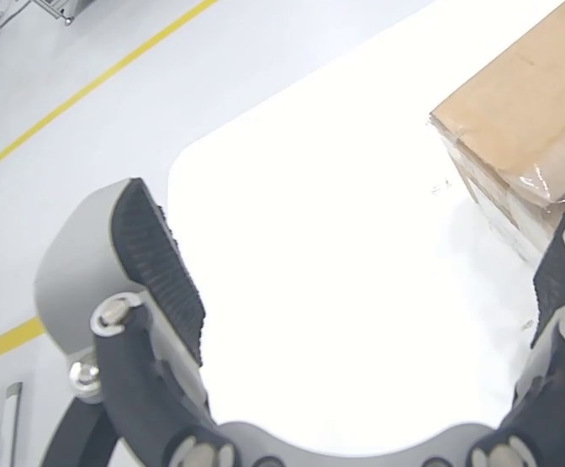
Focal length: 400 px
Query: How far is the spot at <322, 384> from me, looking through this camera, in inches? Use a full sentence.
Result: The estimated depth of the spot at <322, 384> from the camera is 16.8 inches.
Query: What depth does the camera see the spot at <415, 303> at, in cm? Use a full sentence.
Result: The estimated depth of the spot at <415, 303> from the camera is 39.6 centimetres.
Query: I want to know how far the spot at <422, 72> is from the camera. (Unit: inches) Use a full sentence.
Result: The depth of the spot at <422, 72> is 18.9 inches.
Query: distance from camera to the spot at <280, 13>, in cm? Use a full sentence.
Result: The distance between the lens and the spot at <280, 13> is 178.2 centimetres.
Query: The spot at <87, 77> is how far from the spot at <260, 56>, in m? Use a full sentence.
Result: In the real scene, the spot at <260, 56> and the spot at <87, 77> are separated by 1.423 metres, point to point.
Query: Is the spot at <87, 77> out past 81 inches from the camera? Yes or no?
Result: Yes.
